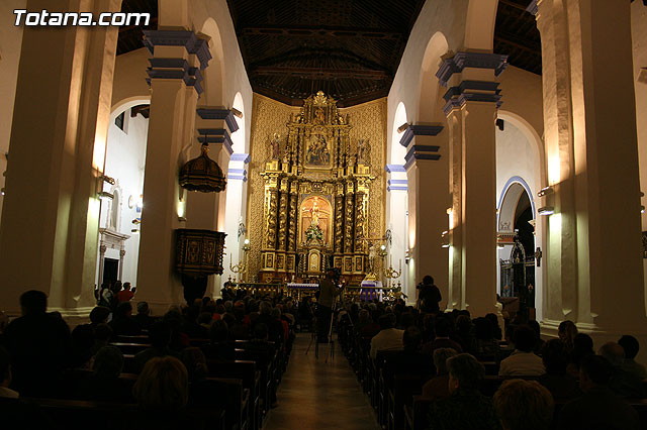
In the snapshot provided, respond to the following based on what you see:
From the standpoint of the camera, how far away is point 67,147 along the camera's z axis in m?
6.00

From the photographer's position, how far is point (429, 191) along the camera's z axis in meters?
12.8

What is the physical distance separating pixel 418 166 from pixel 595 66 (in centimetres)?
717

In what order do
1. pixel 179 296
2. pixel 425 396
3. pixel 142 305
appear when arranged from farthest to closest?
pixel 179 296, pixel 142 305, pixel 425 396

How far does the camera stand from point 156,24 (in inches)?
547

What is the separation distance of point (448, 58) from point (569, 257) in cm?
527

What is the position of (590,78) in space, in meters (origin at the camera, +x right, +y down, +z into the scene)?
(2.76, -1.42, 5.76)

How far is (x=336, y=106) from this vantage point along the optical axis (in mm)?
22109

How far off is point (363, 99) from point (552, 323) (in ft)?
55.9

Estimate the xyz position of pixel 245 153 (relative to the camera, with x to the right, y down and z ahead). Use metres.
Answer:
(-2.61, -2.04, 18.58)

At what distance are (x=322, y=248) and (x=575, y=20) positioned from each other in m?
16.1

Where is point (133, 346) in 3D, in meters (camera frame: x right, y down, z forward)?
(-1.69, 1.17, 4.96)

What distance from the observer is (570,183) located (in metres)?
5.91

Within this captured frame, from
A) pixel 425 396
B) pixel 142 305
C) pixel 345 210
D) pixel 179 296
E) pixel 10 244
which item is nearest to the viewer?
pixel 425 396

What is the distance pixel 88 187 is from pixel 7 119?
5.49 m

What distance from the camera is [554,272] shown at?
6.09m

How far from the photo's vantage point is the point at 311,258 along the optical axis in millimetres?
21203

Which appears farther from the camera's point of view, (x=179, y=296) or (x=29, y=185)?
(x=179, y=296)

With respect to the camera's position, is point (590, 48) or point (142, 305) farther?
point (142, 305)

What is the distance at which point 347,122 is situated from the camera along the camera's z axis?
2200cm

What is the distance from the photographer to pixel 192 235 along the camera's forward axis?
9.09m

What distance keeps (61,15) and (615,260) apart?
20.8ft

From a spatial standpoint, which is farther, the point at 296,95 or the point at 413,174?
the point at 296,95
